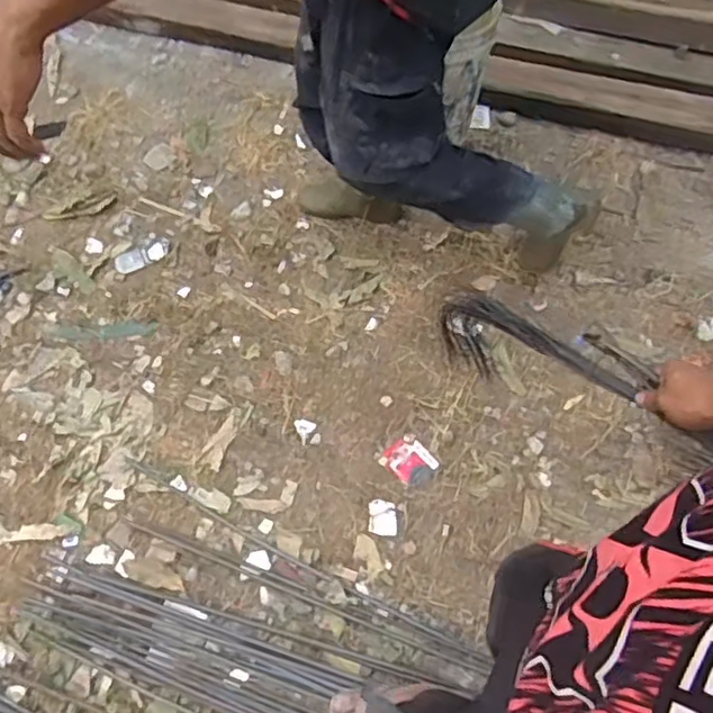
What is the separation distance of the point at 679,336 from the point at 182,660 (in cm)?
138.5

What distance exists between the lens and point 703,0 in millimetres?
2107

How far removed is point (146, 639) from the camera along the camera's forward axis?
4.795ft

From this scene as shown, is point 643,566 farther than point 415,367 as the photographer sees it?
No

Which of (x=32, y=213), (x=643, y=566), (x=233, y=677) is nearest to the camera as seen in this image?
(x=643, y=566)

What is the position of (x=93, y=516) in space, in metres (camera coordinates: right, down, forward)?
(-0.608, 0.371, 1.627)

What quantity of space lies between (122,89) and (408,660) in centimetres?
198.7

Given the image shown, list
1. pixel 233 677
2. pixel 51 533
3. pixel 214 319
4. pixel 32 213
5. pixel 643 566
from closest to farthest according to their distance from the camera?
pixel 643 566 < pixel 233 677 < pixel 51 533 < pixel 214 319 < pixel 32 213

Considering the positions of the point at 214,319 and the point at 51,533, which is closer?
the point at 51,533

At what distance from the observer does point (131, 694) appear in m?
1.427

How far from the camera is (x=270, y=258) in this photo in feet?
6.364

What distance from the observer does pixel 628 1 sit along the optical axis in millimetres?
2122

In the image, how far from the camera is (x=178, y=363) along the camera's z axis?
1.815m

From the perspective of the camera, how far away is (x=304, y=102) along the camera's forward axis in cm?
164.6

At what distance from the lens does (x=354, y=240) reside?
193.1 centimetres

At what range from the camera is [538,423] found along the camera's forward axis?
5.508ft

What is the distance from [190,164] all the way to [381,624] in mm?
1435

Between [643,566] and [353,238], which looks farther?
[353,238]

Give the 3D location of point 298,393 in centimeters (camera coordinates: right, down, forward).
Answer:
(-14.4, 9.1, 174.7)

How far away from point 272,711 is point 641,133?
174.7 centimetres

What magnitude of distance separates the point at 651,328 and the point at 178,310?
1.226m

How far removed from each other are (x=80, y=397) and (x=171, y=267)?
43.3cm

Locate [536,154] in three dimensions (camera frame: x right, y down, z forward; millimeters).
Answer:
(525, -587, 2045)
